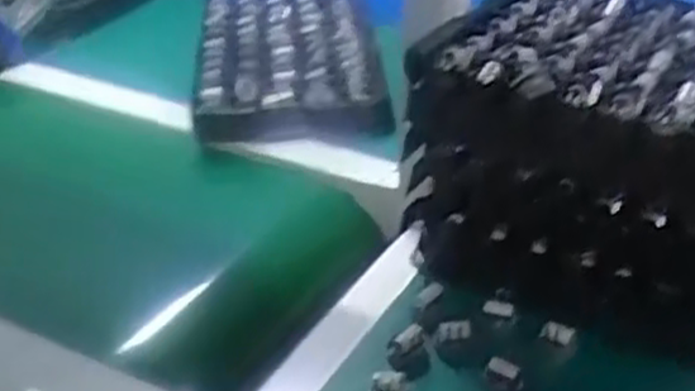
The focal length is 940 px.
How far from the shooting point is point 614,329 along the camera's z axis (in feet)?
2.177

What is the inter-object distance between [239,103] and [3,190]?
0.249 m

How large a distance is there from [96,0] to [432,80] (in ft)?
2.343

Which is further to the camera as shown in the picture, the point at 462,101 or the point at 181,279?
the point at 181,279

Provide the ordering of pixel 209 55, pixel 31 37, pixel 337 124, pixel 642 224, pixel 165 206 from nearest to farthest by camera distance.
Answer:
1. pixel 642 224
2. pixel 165 206
3. pixel 337 124
4. pixel 209 55
5. pixel 31 37

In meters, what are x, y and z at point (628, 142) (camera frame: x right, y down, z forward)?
(0.183, -0.035, 0.607)

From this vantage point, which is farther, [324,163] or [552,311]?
[324,163]

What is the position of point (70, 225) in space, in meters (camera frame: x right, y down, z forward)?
(-0.246, 0.027, 0.851)

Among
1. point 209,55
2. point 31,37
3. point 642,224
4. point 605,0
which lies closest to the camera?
point 642,224

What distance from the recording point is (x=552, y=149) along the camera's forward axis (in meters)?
0.644

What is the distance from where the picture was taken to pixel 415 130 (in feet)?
2.334

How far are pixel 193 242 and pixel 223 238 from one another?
1.15 inches

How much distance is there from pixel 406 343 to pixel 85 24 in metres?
0.814

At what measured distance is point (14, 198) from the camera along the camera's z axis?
0.809 m

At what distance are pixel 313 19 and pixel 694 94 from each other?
2.054 ft

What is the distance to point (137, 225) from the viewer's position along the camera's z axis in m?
0.882

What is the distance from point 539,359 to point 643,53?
234 millimetres

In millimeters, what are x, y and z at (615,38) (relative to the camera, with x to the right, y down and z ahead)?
(202, -118, 704)

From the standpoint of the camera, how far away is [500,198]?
69.5 centimetres

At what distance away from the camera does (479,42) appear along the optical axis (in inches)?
27.50

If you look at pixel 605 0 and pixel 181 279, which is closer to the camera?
pixel 605 0

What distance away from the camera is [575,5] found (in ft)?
2.481

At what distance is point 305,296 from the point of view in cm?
86.5
